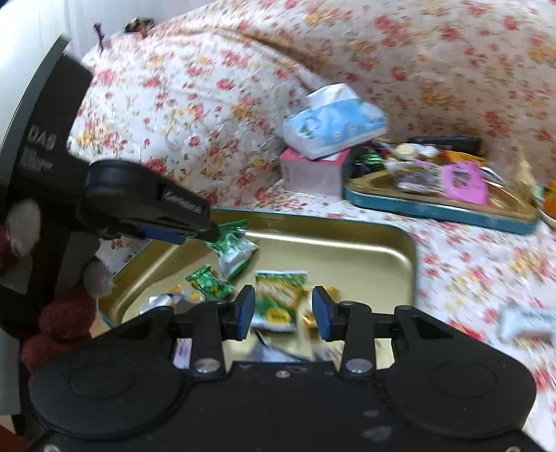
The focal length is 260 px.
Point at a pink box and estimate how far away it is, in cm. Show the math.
Pixel: (323, 176)
Endpoints: (281, 173), (349, 174)
Size in pixels = √((349 - 281)² + (174 - 173)²) = 68 px
True size ≈ 10.7 cm
Depth = focal length · true size / size in pixels = 260 · 10.7 / 68 = 40.9 cm
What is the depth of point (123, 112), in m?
0.279
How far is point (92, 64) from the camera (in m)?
0.410
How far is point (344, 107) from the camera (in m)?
0.361
